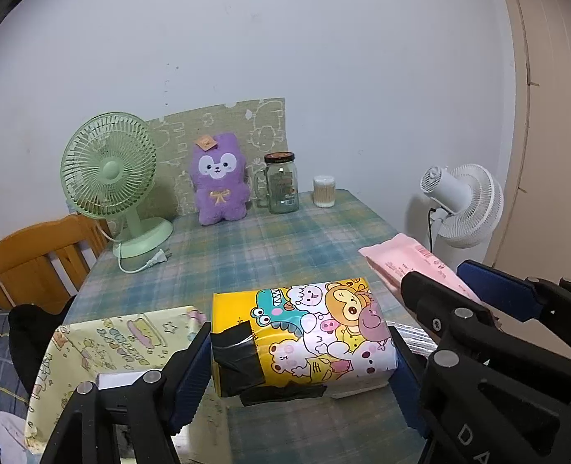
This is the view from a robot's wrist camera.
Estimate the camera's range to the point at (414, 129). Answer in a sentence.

The depth is 716 mm.

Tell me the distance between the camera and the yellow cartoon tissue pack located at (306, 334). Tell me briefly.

Roughly 94 mm.

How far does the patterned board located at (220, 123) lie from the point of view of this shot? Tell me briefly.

About 595 mm from the camera.

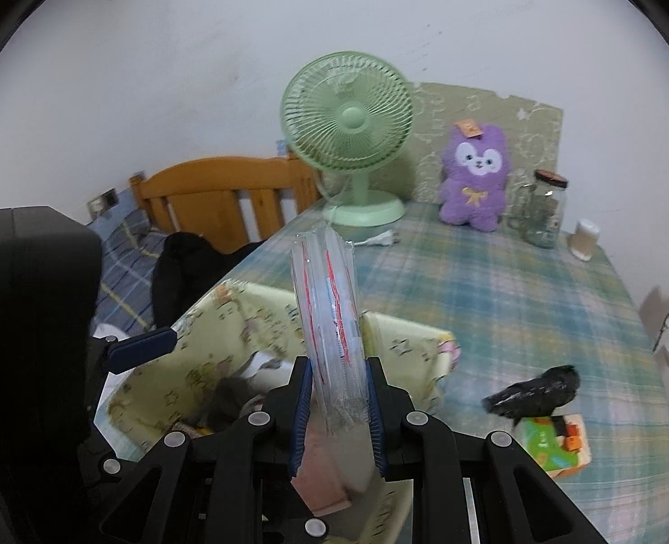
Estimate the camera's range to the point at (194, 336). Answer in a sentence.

The depth is 202 mm.

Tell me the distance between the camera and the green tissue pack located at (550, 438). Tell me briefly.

Roughly 143 mm.

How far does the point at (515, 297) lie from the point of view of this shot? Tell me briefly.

About 321 mm from the camera.

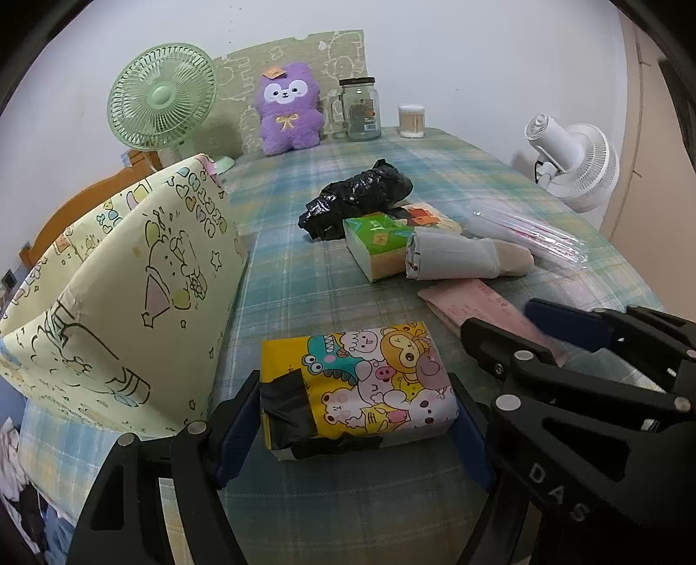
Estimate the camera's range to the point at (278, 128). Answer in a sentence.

The depth is 435 mm.

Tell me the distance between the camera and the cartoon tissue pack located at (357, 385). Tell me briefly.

Roughly 98 mm.

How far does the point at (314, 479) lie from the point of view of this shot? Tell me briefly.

About 96 mm from the camera.

